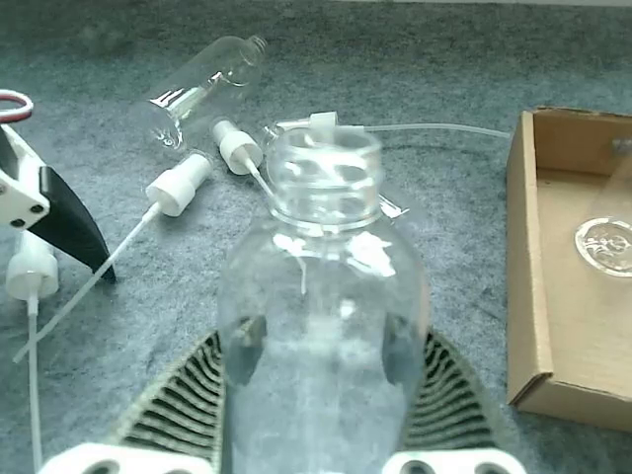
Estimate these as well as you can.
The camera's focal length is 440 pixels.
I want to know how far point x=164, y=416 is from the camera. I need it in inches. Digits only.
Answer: 3.7
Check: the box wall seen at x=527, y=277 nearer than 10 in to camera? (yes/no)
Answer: yes
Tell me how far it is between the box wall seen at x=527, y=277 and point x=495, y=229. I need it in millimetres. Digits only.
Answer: 64
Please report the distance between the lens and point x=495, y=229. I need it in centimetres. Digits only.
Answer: 25.0
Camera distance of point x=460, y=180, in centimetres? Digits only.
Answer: 27.4
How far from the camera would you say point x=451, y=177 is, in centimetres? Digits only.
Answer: 27.6
